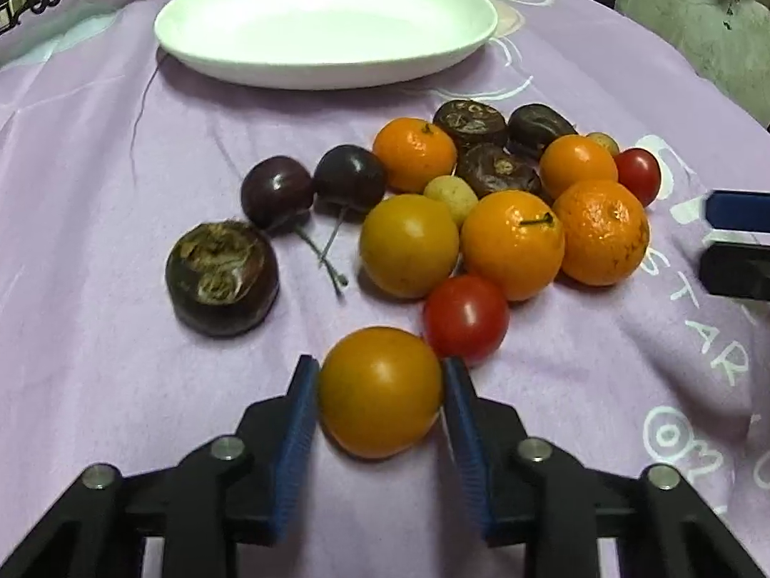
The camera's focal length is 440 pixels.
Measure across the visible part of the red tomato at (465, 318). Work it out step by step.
True size ≈ 2.9 cm
Edges: (423, 307), (507, 329)
Apparent size = √((507 - 423)² + (329 - 307)²) = 87 px
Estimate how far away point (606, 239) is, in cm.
15.4
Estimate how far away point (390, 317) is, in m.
0.157
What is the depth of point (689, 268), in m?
0.184
